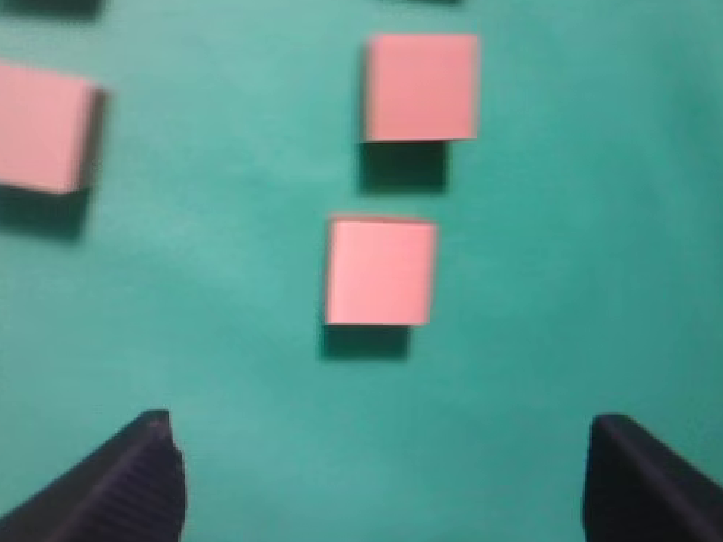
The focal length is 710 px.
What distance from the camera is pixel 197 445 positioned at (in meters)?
0.24

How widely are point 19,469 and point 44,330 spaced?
0.157 feet

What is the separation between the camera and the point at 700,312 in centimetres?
25.8

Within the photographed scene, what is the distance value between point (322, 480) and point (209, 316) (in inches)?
2.71

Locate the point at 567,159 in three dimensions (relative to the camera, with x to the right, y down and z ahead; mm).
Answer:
(71, -38, 242)

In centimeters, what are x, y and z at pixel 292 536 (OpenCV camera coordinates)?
(-2.4, 9.1, 25.1)

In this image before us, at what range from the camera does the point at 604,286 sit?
0.25 metres

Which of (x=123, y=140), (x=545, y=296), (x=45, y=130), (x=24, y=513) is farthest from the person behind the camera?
(x=545, y=296)

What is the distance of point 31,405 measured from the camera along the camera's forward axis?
23.4 centimetres

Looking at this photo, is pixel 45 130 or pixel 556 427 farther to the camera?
pixel 556 427

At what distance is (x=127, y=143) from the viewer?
22.3 cm

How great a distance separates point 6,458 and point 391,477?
4.95 inches

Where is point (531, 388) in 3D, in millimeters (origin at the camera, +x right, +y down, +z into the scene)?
(61, 42, 257)

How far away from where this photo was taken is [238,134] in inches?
8.91

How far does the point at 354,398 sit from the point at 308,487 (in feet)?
0.11

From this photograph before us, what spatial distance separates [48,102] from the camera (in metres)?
0.19

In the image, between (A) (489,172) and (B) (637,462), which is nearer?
(B) (637,462)

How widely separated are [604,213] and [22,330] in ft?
0.64

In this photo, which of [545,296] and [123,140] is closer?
[123,140]

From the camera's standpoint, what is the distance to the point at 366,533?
0.25 m

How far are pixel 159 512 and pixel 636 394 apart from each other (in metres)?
0.20

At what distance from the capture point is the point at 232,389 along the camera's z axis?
239mm

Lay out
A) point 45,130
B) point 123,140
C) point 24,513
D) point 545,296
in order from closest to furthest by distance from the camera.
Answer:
point 24,513
point 45,130
point 123,140
point 545,296
